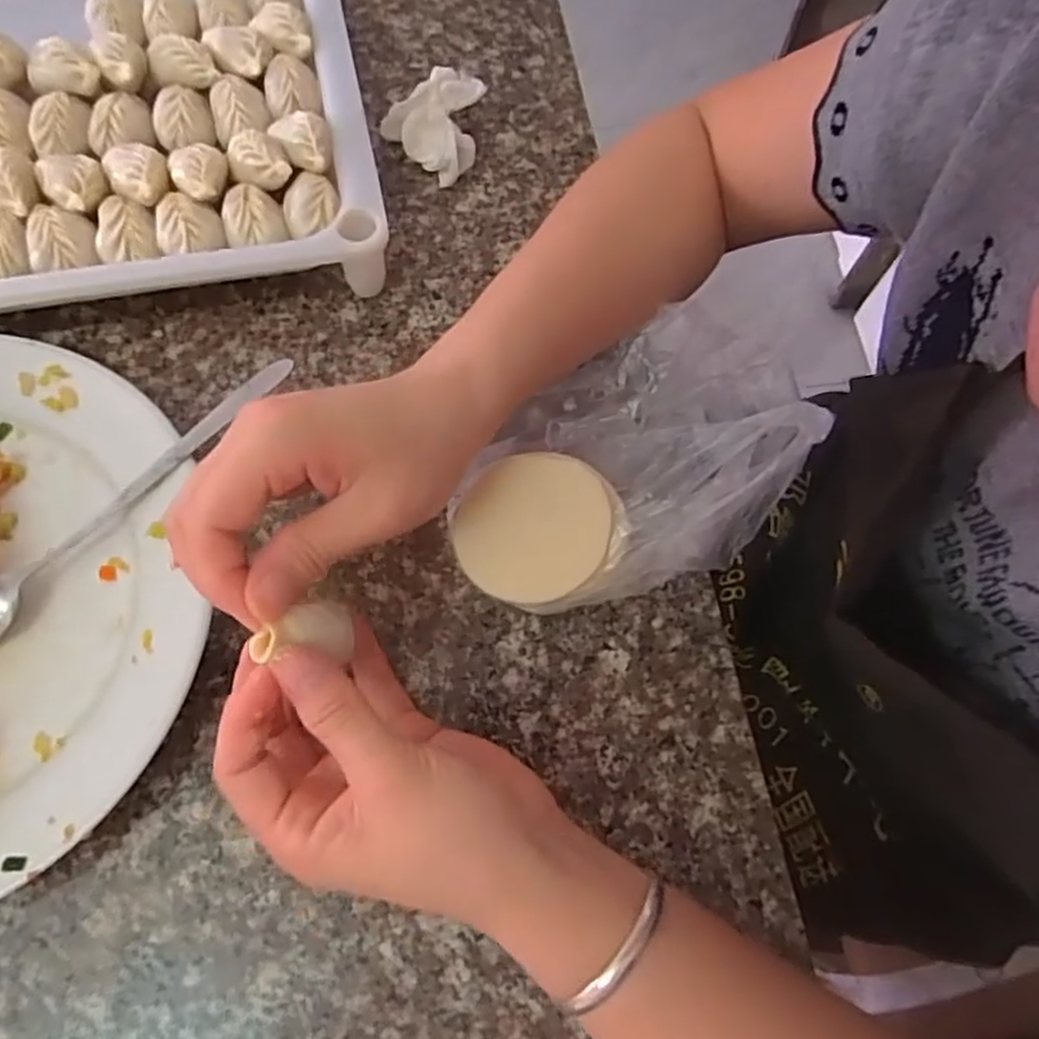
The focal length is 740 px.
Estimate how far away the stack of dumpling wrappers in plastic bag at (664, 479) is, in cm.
32.0
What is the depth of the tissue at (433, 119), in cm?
41.6
